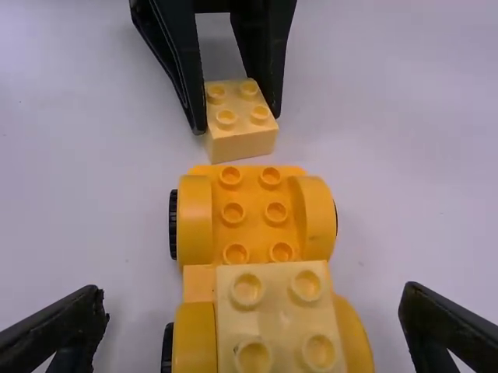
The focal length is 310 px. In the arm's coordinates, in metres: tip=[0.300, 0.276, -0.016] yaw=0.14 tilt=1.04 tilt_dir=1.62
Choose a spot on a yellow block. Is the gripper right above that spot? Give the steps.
Yellow block: pixel (243, 127)
Going straight down, the gripper lands at: (252, 301)
Gap right in the picture ≈ -0.003 m
Gap up in the picture ≈ 0.077 m
Picture right, in the arm's axes = (cos(yaw), sin(yaw)) = (cos(0.14), sin(0.14)) = (0.990, 0.140)
Picture up, in the arm's axes = (-sin(yaw), cos(yaw)) = (-0.140, 0.990)
Move = gap right * picture right + gap up * picture up = -0.003 * (0.990, 0.140) + 0.077 * (-0.140, 0.990) = (-0.014, 0.076) m
Target = tip + move = (0.300, 0.276) + (-0.014, 0.076) = (0.286, 0.352) m
Length of the move = sqrt((-0.014)^2 + 0.076^2) = 0.077 m
Lined up (within 0.02 m)? 0.077 >= 0.02, so no
